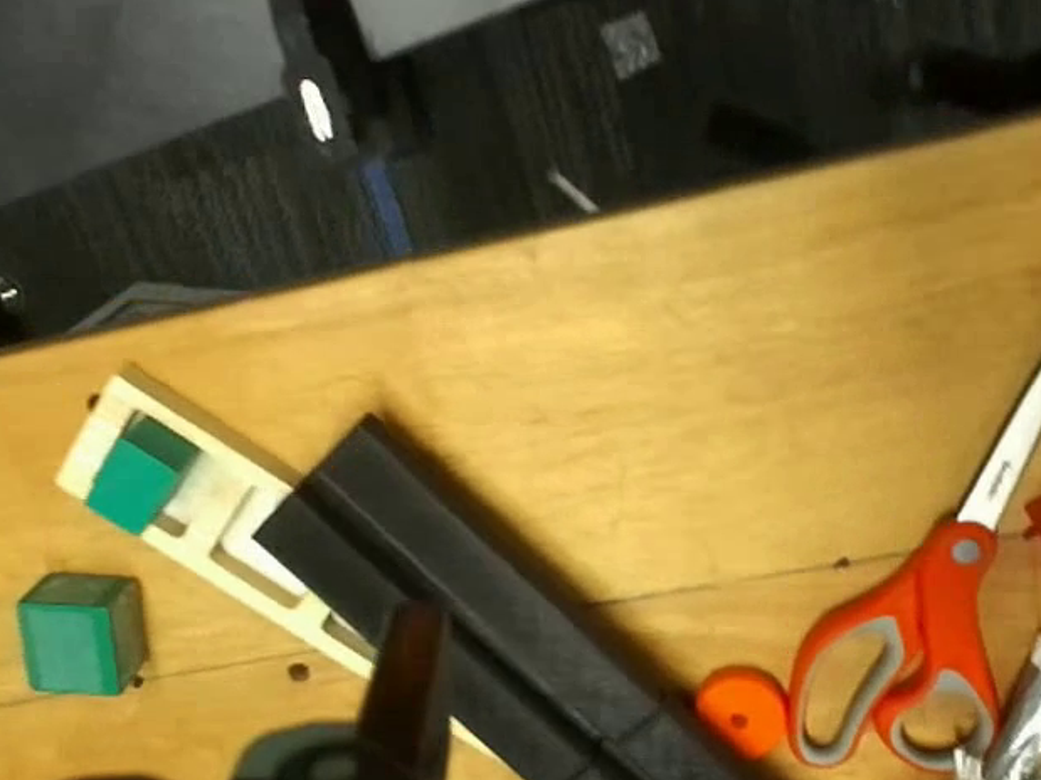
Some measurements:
the orange disc camera depth	49.5 centimeters
the orange disc @ x=745, y=711 distance from the pale slatted wooden rack @ x=211, y=548	22.4 centimeters
the orange disc physical width	3.6 centimeters
the pale slatted wooden rack depth (from camera)	49.5 centimeters
